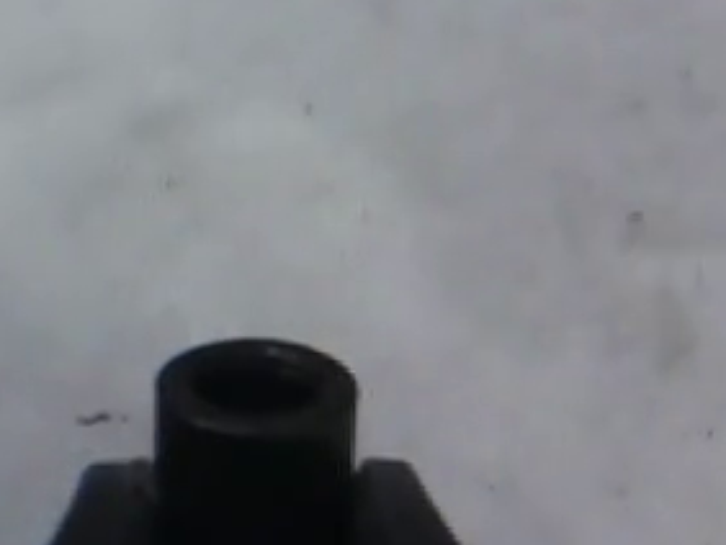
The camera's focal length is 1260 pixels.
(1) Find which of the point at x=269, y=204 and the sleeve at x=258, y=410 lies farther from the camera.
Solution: point at x=269, y=204
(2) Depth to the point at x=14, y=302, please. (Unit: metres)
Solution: 0.256
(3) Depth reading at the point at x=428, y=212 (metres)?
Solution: 0.253
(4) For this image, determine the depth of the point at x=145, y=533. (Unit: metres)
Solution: 0.101
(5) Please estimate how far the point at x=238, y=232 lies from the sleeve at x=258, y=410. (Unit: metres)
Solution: 0.147
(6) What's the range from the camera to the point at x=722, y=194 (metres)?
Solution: 0.243
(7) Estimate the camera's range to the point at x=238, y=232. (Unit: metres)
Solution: 0.258
